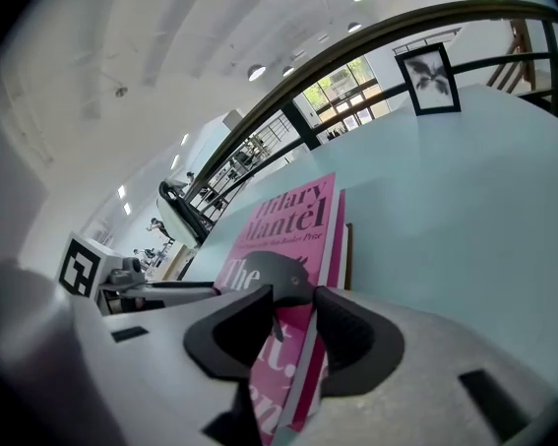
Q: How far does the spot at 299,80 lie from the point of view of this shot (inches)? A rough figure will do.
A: 16 inches
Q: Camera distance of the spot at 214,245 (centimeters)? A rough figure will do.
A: 59 centimeters
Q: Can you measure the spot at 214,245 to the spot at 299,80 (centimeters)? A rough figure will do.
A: 71 centimeters
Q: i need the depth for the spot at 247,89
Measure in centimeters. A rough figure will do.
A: 451 centimeters
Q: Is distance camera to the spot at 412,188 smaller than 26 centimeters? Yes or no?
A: Yes
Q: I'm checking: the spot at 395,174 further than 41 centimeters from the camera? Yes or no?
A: No
